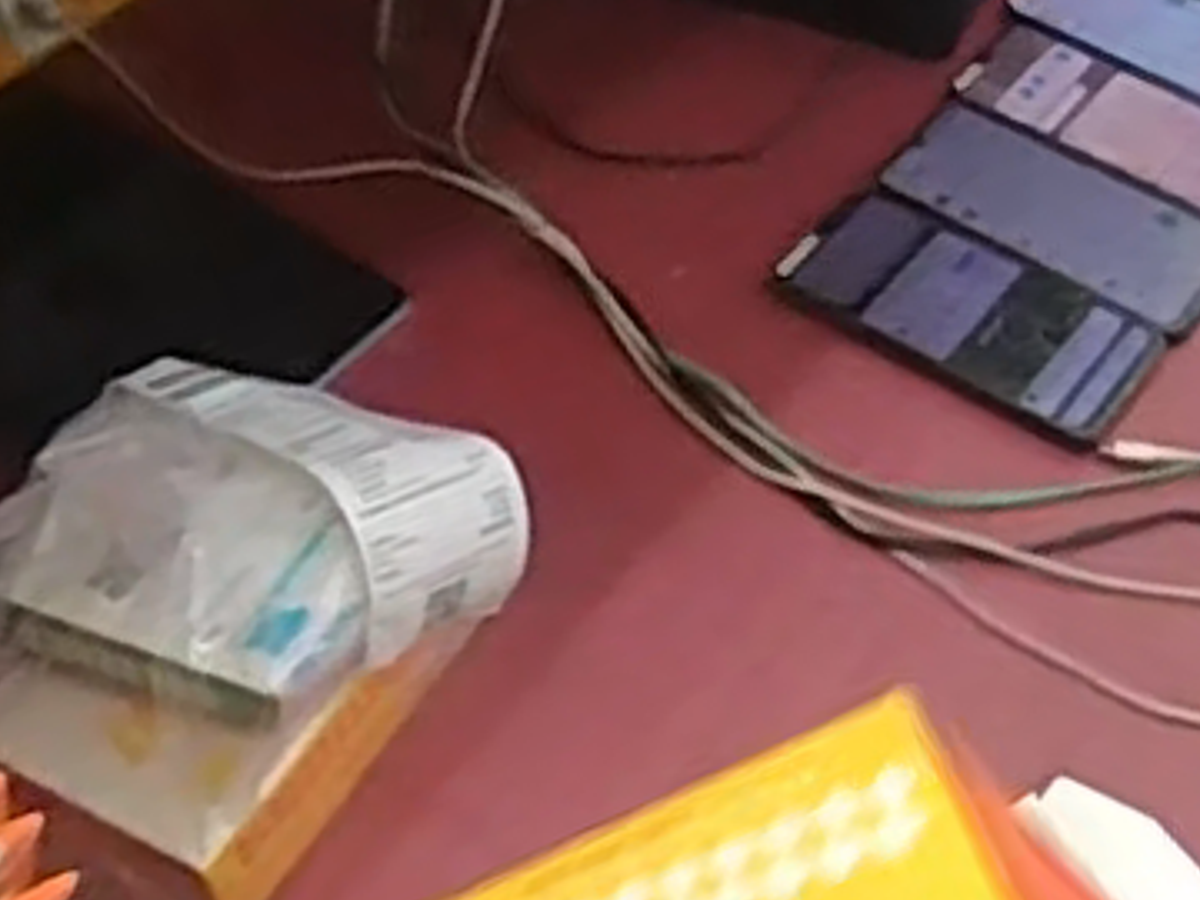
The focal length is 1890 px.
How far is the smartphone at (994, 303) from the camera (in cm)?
85.6
